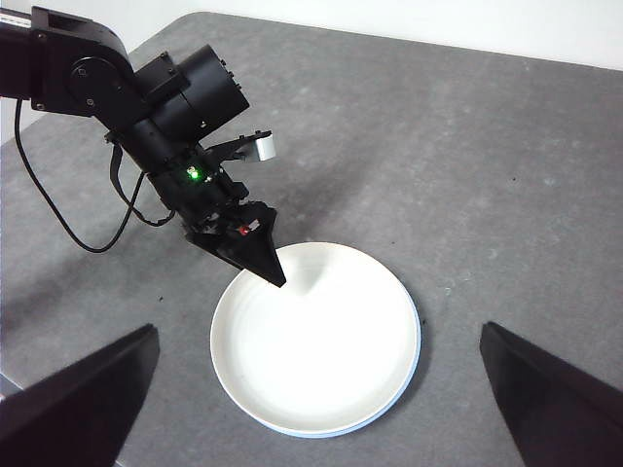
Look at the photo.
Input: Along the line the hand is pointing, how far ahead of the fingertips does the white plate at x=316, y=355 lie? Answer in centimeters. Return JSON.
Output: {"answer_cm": 26.1}
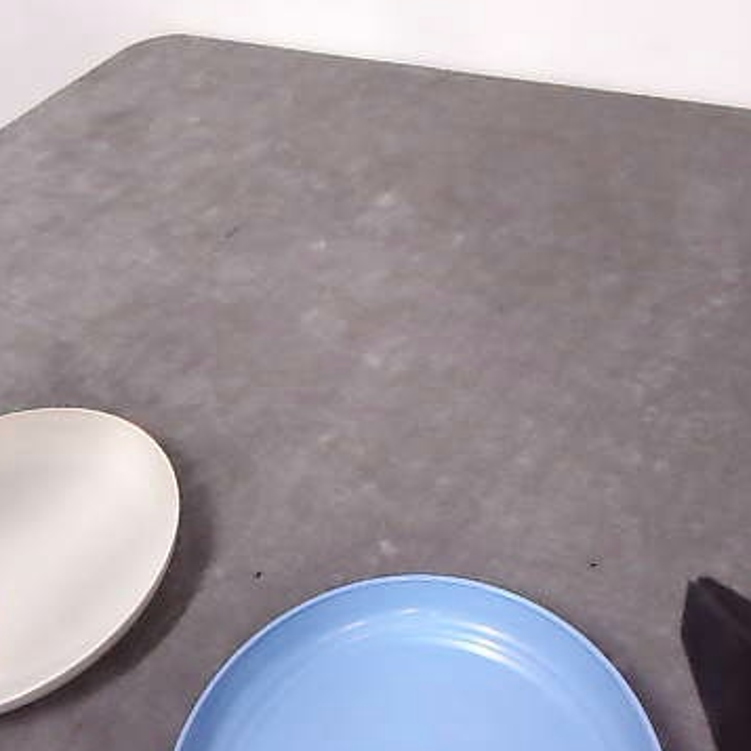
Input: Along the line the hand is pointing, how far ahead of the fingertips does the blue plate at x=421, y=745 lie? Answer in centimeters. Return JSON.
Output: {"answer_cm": 21.5}
